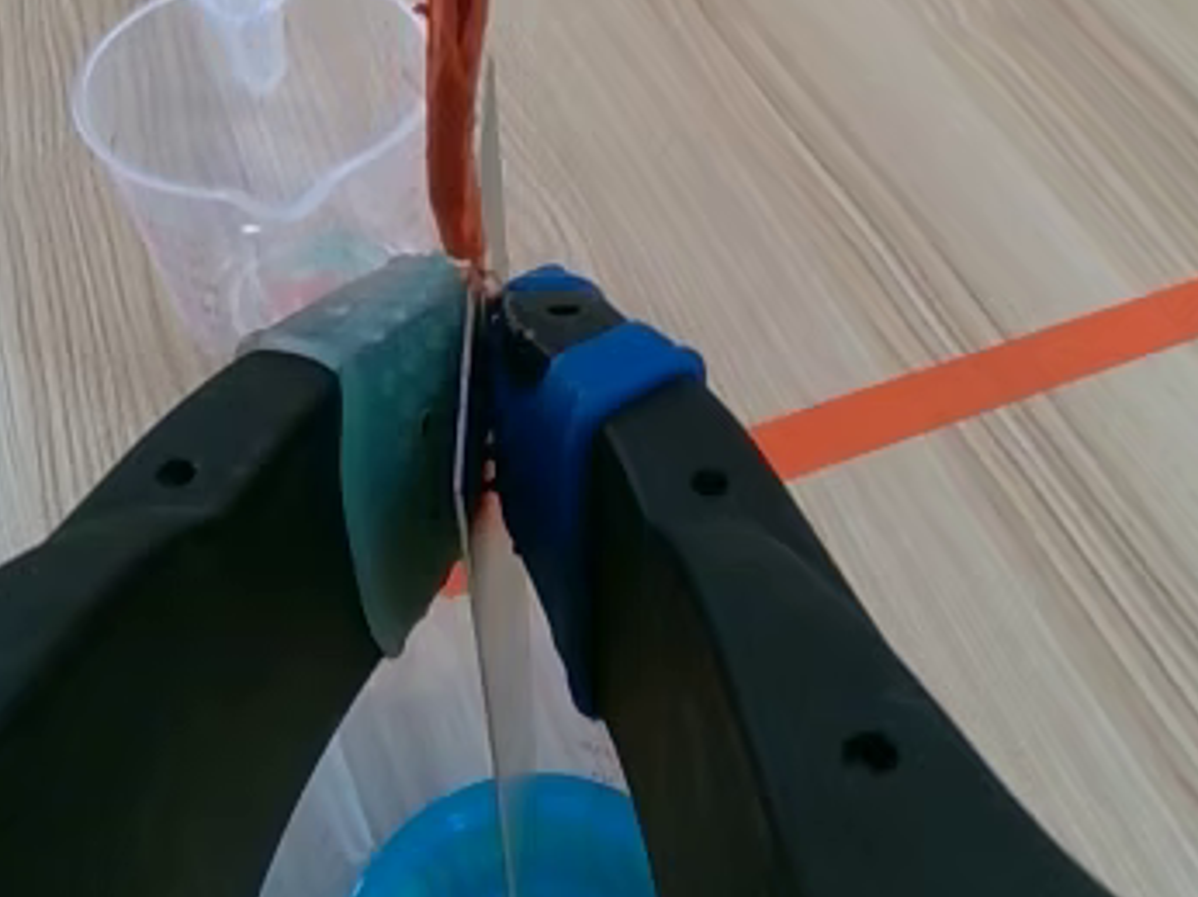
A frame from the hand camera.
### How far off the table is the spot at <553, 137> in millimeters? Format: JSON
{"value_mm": 0}

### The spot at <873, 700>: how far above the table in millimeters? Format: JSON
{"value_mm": 254}

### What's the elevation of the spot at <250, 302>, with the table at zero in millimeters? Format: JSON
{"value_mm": 44}

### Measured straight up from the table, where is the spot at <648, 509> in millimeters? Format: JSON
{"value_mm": 245}

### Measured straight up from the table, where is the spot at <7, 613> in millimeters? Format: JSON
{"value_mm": 253}

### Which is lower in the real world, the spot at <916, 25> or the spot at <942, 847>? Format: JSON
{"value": "spot at <916, 25>"}

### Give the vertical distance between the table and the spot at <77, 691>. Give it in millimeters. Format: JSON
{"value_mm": 253}

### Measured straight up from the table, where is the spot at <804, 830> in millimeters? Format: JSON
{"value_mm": 258}

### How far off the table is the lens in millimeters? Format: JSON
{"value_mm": 320}

